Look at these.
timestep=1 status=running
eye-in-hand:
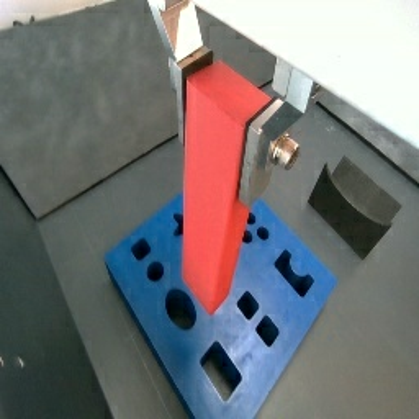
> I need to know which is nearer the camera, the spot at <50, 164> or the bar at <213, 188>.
The bar at <213, 188>
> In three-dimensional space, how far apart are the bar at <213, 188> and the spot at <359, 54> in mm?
91 millimeters
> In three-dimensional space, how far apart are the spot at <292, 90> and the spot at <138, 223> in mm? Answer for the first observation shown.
366 millimeters
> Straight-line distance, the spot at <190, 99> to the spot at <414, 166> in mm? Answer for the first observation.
602 millimeters
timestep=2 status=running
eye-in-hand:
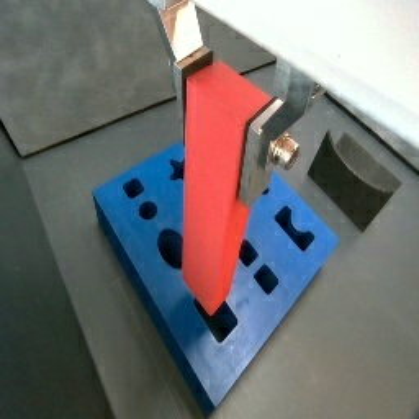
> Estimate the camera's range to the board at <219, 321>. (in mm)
300 millimeters
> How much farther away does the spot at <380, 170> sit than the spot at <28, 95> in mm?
82 millimeters
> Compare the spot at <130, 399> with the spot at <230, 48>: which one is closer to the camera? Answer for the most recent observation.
The spot at <130, 399>
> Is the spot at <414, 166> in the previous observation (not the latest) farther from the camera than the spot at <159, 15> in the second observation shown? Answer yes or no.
Yes
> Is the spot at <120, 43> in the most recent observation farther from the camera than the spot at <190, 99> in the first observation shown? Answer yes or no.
Yes
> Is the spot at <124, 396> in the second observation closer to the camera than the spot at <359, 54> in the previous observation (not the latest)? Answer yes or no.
No
